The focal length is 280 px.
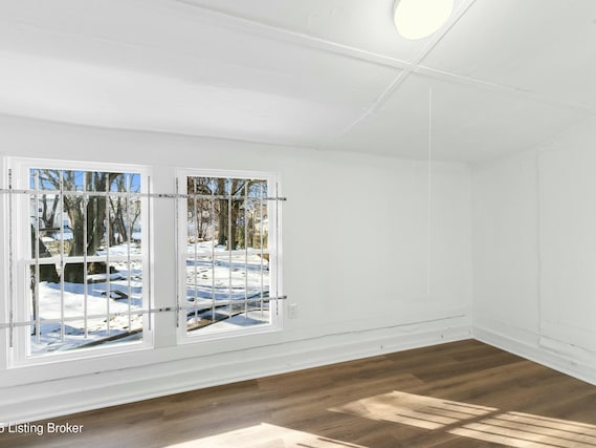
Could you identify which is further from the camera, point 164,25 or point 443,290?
point 443,290

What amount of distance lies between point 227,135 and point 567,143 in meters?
3.06

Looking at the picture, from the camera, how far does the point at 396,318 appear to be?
3.01 metres

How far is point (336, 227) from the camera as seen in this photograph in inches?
110

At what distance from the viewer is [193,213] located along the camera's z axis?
238 cm

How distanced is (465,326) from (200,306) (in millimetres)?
3032

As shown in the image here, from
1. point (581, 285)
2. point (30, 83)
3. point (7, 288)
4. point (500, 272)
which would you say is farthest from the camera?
point (500, 272)

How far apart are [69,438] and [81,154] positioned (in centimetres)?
185

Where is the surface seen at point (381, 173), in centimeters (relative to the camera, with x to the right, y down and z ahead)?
(90, -54, 299)

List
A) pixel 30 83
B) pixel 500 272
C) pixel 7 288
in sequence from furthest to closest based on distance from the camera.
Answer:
pixel 500 272, pixel 7 288, pixel 30 83

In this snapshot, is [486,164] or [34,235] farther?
[486,164]

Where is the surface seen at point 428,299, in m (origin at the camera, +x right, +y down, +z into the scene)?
(1.50, 0.86, 3.17)

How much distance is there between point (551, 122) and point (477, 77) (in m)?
1.21

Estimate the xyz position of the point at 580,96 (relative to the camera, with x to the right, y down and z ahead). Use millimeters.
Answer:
(2098, -948, 2041)

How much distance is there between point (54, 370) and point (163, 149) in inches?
69.0

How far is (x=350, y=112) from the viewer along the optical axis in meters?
2.05

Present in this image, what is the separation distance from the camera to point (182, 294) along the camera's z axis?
232cm

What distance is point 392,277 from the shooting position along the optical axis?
3.02m

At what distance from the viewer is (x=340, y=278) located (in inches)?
110

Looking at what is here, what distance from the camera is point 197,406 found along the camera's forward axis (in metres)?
2.04

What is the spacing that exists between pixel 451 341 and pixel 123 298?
3.41 m

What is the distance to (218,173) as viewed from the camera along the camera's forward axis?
244 cm

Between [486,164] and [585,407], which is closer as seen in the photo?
[585,407]
